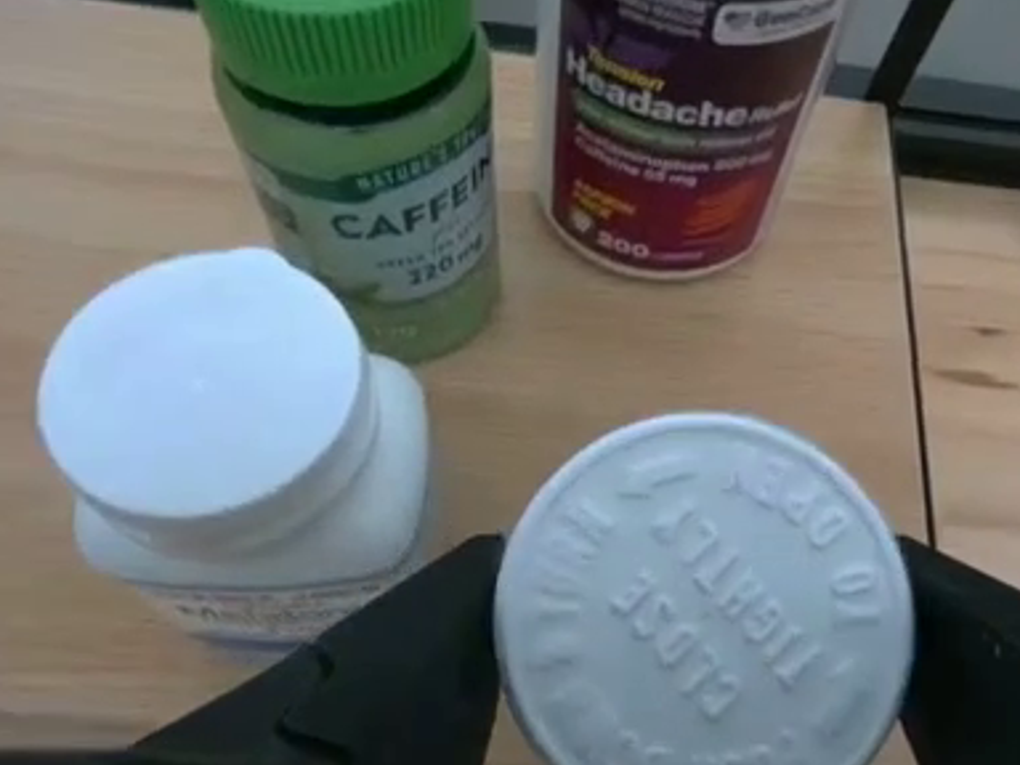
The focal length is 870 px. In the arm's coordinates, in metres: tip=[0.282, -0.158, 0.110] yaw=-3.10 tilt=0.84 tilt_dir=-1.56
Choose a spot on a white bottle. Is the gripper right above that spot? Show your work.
White bottle: pixel (702, 641)
Going straight down, the gripper lands at: (703, 567)
Gap right in the image ≈ -0.003 m
Gap up in the image ≈ -0.013 m
Image right, in the arm's axes = (cos(yaw), sin(yaw)) = (cos(-3.10), sin(-3.10)) = (-0.999, -0.042)
Image up, in the arm's axes = (-sin(yaw), cos(yaw)) = (0.042, -0.999)
Move = gap right · image right + gap up · image up = -0.003 · (-0.999, -0.042) + (-0.013) · (0.042, -0.999) = (0.002, 0.013) m
New position = tip + move = (0.282, -0.158) + (0.002, 0.013) = (0.284, -0.145) m
Length of the move = √(0.002² + 0.013²) = 0.013 m
Lined up (within 0.02 m)? 0.013 < 0.02, so yes
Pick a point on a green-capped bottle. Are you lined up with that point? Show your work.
Green-capped bottle: pixel (349, 120)
Going straight down, the gripper lands at: (703, 567)
Gap right in the image ≈ -0.055 m
Gap up in the image ≈ 0.073 m
Image right, in the arm's axes = (cos(yaw), sin(yaw)) = (cos(-3.10), sin(-3.10)) = (-0.999, -0.042)
Image up, in the arm's axes = (-sin(yaw), cos(yaw)) = (0.042, -0.999)
Move = gap right · image right + gap up · image up = -0.055 · (-0.999, -0.042) + 0.073 · (0.042, -0.999) = (0.058, -0.071) m
New position = tip + move = (0.282, -0.158) + (0.058, -0.071) = (0.340, -0.229) m
Length of the move = √(0.058² + (-0.071)²) = 0.092 m
Lined up (within 0.02 m)? 0.092 ≥ 0.02, so no
